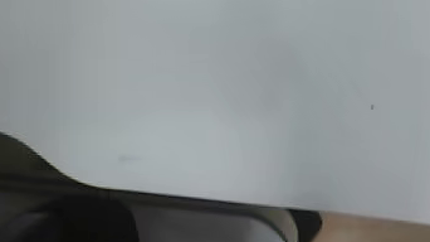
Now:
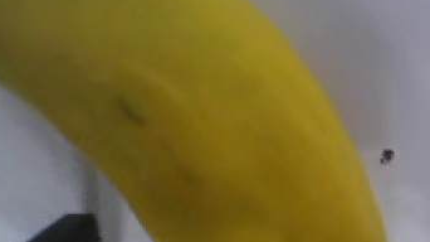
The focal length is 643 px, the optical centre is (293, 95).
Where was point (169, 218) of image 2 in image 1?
out of view
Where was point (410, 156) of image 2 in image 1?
out of view
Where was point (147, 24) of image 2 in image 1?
out of view
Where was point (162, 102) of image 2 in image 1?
out of view
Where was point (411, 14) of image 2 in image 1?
out of view
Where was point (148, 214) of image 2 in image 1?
out of view
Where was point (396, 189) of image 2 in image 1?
out of view
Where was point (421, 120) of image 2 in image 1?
out of view
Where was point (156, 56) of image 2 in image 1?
out of view
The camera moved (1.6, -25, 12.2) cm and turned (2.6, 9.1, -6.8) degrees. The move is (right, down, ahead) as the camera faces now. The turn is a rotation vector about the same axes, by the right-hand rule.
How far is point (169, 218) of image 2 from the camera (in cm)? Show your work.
In image 1: out of view, so can't triangulate
Depth by eye ≈ 11.2 cm
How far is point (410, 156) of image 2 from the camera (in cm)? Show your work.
In image 1: out of view, so can't triangulate
Depth by eye ≈ 13.1 cm
